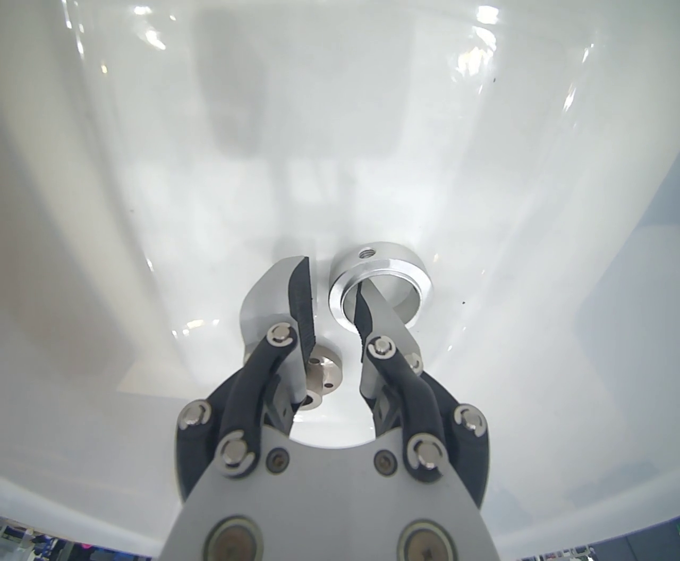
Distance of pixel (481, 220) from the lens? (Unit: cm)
About 10.9cm
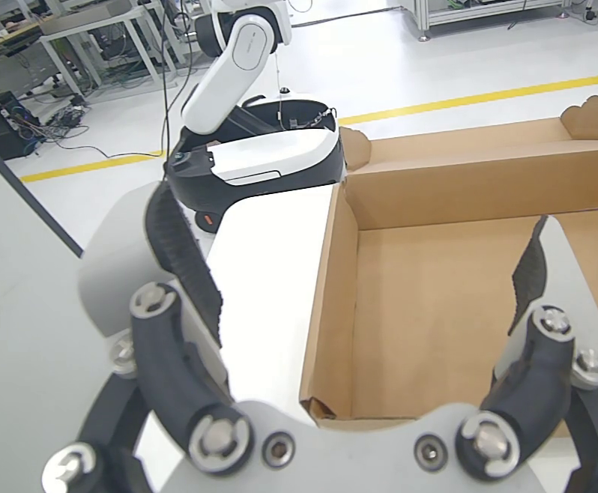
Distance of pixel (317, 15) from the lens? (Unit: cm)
About 363.4cm
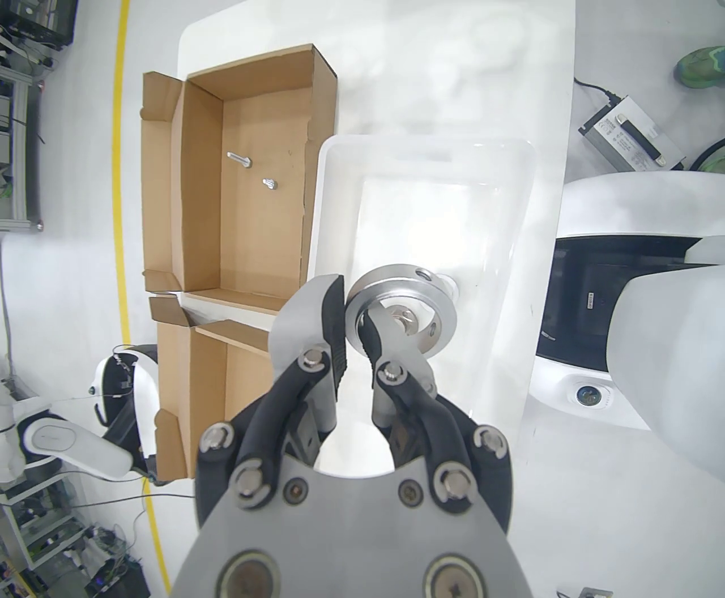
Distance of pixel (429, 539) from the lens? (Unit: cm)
About 5.0cm
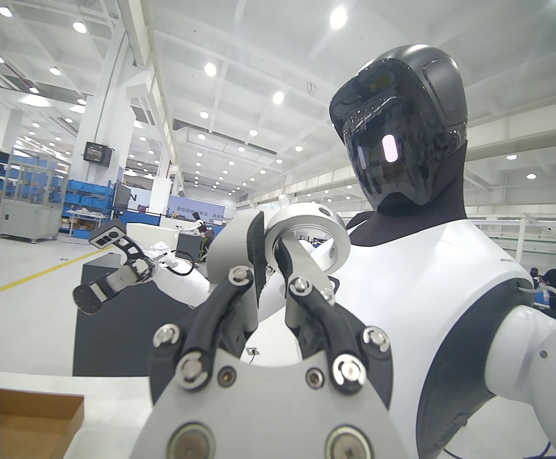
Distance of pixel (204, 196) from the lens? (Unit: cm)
About 781.8cm
